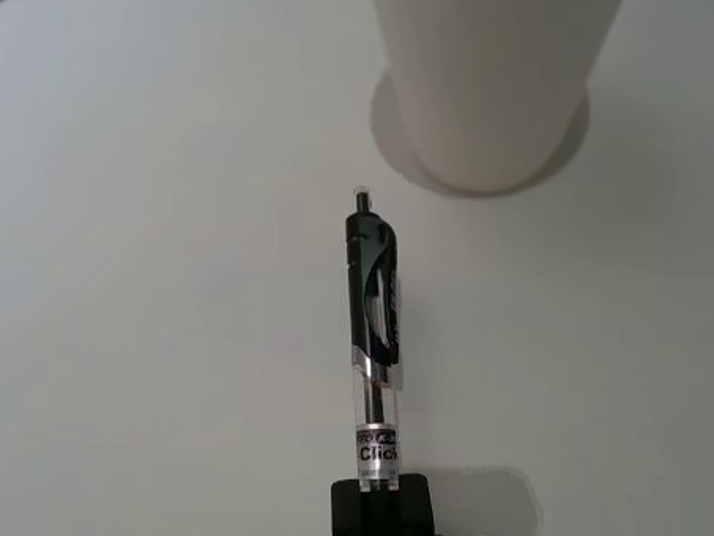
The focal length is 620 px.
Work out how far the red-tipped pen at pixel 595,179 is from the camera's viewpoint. can't see any red-tipped pen
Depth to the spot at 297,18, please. about 12.1 inches
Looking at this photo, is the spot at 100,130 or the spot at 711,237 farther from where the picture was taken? the spot at 100,130
